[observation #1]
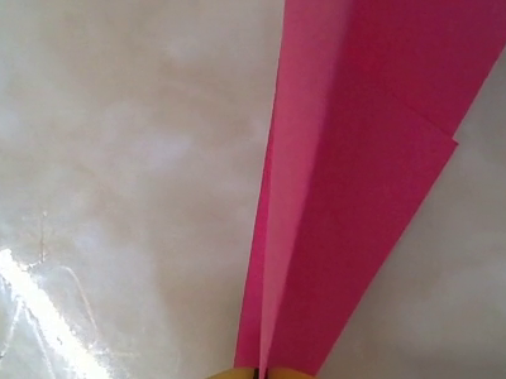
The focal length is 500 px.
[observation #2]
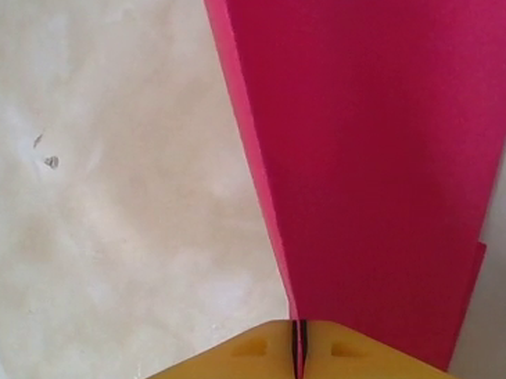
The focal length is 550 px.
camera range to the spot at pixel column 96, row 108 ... 6.0 inches
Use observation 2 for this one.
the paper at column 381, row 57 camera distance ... 4.1 inches
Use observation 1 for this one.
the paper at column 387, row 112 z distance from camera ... 4.3 inches
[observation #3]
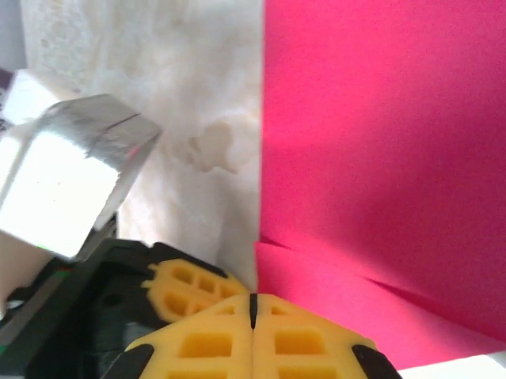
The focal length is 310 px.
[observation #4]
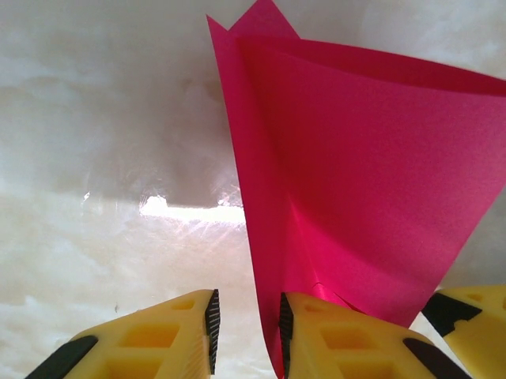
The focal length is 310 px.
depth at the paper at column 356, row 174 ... 4.4 inches
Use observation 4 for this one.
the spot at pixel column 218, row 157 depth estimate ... 4.3 inches
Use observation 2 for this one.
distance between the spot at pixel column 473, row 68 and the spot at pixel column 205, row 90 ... 2.5 inches
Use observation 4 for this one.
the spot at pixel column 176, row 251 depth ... 4.9 inches
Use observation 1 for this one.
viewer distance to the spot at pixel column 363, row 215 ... 4.2 inches
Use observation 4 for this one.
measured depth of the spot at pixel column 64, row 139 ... 3.9 inches
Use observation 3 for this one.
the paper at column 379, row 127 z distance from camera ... 4.0 inches
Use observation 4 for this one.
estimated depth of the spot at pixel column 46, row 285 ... 5.0 inches
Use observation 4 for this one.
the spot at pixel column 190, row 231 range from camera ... 4.8 inches
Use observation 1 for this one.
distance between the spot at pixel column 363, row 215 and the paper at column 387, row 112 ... 0.9 inches
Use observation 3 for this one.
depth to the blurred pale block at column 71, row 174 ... 3.3 inches
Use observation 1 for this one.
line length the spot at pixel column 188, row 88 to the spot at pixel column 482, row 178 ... 2.6 inches
